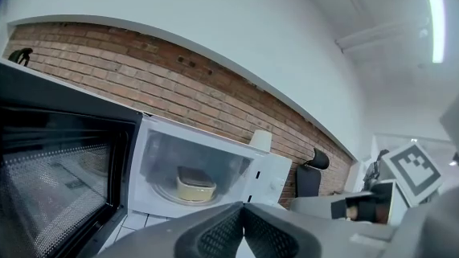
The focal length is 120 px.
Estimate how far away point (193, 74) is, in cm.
63.8
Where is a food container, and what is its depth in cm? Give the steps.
Position in the image: (194, 186)
Edge pixels: (177, 183), (216, 186)
Size in the image = sqrt((216 - 177)**2 + (186 - 183)**2) = 39 px
Real size ~ 11.1 cm
Depth = focal length * real size / size in the image = 120 * 11.1 / 39 = 34.2 cm
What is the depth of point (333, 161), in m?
1.514
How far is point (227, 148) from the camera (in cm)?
30.2
